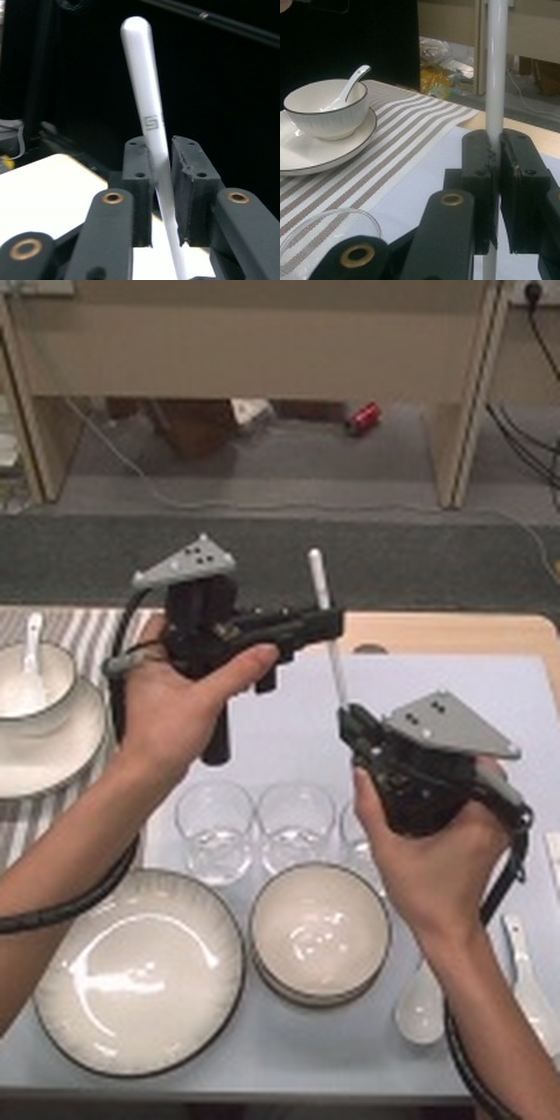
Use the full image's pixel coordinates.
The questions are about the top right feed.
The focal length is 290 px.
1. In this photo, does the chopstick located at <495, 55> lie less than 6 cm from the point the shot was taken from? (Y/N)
N
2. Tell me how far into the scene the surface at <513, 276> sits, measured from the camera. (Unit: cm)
26.5
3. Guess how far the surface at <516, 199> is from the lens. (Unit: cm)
7.7
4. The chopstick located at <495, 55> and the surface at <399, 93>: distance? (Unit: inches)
21.5
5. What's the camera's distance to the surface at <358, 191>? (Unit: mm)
380
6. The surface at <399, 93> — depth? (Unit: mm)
630
